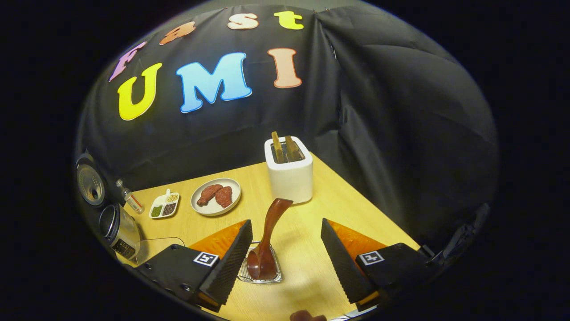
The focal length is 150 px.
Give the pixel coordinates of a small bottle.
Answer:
[130,196]

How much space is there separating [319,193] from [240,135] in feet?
1.591

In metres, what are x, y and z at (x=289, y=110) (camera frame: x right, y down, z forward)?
(0.016, -0.325, 0.724)

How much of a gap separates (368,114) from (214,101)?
80.6cm

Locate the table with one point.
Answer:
[320, 196]

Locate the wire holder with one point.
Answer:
(278, 277)

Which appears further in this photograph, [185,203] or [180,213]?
[185,203]

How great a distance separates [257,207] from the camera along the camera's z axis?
42.4 cm

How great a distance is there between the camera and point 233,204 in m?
0.415

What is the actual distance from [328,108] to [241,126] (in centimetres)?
51.6

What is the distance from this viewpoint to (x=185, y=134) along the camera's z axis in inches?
21.81

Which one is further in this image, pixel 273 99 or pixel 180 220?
pixel 273 99

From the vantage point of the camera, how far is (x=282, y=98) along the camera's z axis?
0.682m

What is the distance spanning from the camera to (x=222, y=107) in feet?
1.906

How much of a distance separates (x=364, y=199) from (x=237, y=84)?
75.7 cm

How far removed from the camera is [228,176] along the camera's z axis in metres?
0.599

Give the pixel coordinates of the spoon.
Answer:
(267, 240)

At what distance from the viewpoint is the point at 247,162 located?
0.744 metres

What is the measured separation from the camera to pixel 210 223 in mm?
363

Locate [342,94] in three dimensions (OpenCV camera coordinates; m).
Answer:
(0.355, -0.498, 0.761)

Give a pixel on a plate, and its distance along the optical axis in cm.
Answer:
(216, 197), 44.6 cm

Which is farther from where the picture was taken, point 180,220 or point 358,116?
point 358,116
